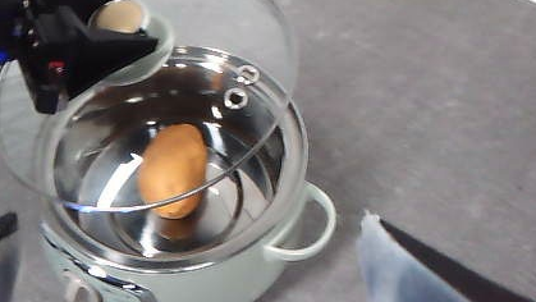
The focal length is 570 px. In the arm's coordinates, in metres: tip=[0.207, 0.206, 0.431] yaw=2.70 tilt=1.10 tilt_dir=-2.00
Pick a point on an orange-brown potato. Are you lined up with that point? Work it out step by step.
Orange-brown potato: pixel (175, 170)
Spot straight below the gripper: below the image
Error right in the image ≈ -0.016 m
Error up in the image ≈ 0.237 m
Image right, in the arm's axes = (cos(yaw), sin(yaw)) = (cos(2.70), sin(2.70)) = (-0.904, 0.427)
Image up, in the arm's axes = (-sin(yaw), cos(yaw)) = (-0.427, -0.904)
Move = error right * image right + error up * image up = -0.016 * (-0.904, 0.427) + 0.237 * (-0.427, -0.904) = (-0.087, -0.221) m
Goal = tip + move = (0.207, 0.206) + (-0.087, -0.221) = (0.120, -0.015) m
Distance to move = sqrt((-0.087)^2 + (-0.221)^2) = 0.238 m
Lined up (within 0.02 m)? 0.238 >= 0.02, so no
